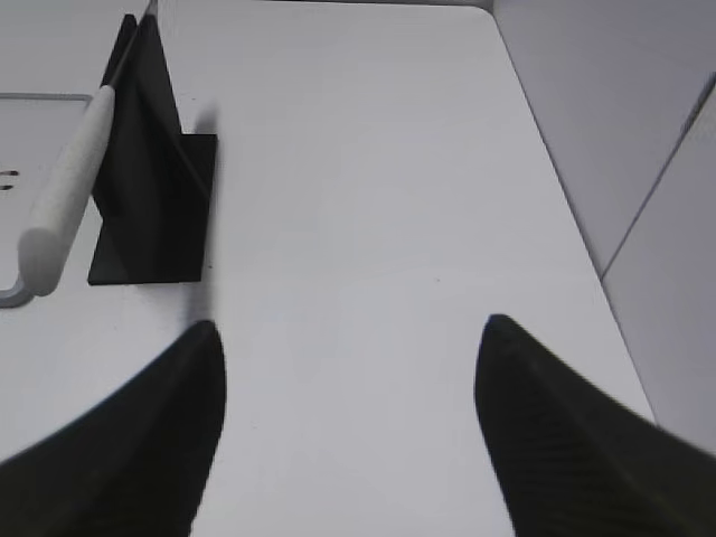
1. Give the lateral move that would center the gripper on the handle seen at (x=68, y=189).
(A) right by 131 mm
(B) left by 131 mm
(B) left by 131 mm
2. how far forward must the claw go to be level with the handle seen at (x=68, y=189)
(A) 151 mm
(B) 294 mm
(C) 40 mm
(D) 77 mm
(A) 151 mm
